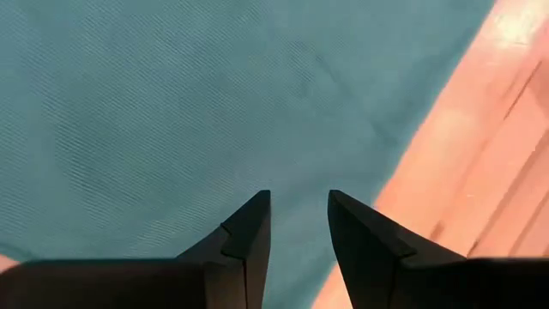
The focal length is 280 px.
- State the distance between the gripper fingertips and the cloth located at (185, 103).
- About 6.8 cm.
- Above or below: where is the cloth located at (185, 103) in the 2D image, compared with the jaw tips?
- Above.
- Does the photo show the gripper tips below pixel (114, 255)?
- No.
